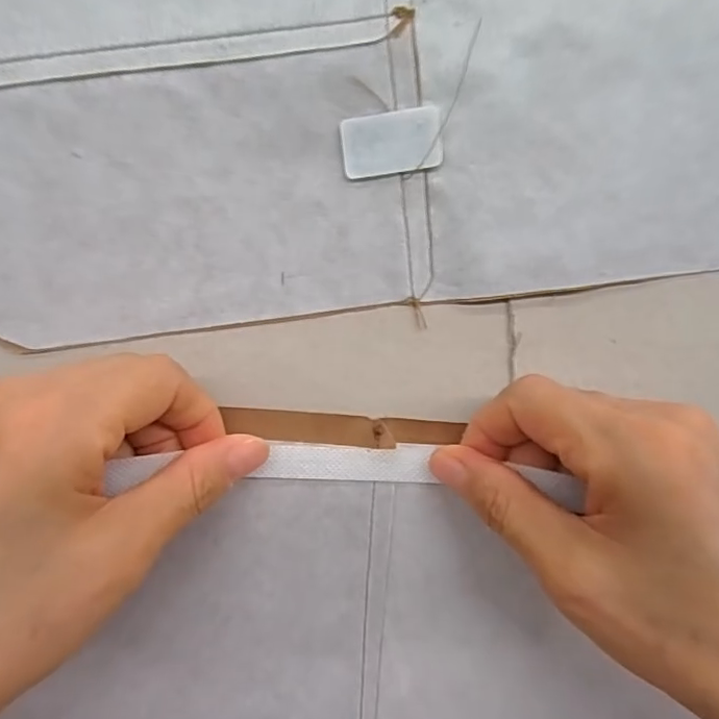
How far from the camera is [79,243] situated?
0.198m

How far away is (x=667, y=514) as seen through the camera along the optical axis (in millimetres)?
151

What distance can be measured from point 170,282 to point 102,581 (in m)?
0.101

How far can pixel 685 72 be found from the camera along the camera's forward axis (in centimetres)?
21.3

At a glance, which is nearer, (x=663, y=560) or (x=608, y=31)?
(x=663, y=560)

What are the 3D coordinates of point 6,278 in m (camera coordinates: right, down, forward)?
(-0.120, -0.027, 0.195)

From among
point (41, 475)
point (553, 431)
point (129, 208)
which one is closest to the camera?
point (41, 475)

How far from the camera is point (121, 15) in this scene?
19.2 cm

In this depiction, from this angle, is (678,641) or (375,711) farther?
(375,711)

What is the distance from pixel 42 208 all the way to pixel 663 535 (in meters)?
0.211

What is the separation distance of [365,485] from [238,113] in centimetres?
13.6

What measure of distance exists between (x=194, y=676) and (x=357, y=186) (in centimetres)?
18.9

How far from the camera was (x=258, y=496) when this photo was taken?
0.697 feet

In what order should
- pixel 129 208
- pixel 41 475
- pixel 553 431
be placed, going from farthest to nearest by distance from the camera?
pixel 129 208
pixel 553 431
pixel 41 475

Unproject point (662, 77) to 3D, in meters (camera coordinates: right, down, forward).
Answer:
(0.102, -0.095, 0.212)

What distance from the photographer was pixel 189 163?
201 mm

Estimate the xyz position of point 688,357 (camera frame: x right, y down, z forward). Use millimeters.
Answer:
(124, 0, 232)

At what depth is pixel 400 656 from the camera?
0.219 m

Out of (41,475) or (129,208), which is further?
(129,208)

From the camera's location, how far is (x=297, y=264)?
0.690ft

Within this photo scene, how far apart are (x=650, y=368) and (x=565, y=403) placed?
74 millimetres

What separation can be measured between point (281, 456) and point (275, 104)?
12.0cm

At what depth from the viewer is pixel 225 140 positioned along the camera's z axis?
201mm
